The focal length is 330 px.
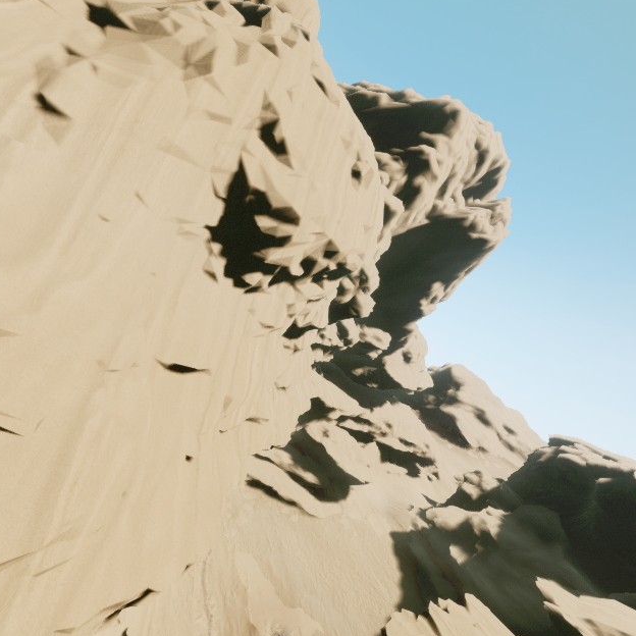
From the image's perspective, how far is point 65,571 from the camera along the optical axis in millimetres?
5354

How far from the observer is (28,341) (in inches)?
220

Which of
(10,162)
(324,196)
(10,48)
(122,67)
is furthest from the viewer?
(324,196)

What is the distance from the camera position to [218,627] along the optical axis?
863 inches

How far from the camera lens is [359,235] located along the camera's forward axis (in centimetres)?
1684

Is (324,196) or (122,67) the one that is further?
(324,196)

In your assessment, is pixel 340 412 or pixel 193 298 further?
pixel 340 412

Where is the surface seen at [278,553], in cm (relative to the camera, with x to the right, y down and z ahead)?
(-338, 2040, 2808)

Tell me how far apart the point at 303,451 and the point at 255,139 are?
36125 millimetres

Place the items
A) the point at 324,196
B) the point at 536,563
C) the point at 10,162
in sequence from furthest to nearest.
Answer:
the point at 536,563
the point at 324,196
the point at 10,162

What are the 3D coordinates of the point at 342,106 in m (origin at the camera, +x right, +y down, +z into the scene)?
(1.25, -10.51, 16.27)

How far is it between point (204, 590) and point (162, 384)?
2239 cm

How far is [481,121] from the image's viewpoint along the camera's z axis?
38.0 m

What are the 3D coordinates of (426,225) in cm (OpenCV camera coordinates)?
(1257, -1067, 3778)

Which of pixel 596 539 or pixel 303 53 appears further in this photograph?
pixel 596 539

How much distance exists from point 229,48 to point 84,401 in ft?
41.2

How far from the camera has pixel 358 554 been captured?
3086cm

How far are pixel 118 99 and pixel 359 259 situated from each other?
39.5ft

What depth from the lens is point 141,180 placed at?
31.5 feet

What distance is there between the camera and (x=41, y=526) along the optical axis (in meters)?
4.60

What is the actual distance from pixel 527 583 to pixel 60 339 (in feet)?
121

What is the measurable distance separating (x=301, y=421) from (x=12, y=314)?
36998 millimetres

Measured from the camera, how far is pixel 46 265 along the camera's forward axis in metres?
6.52
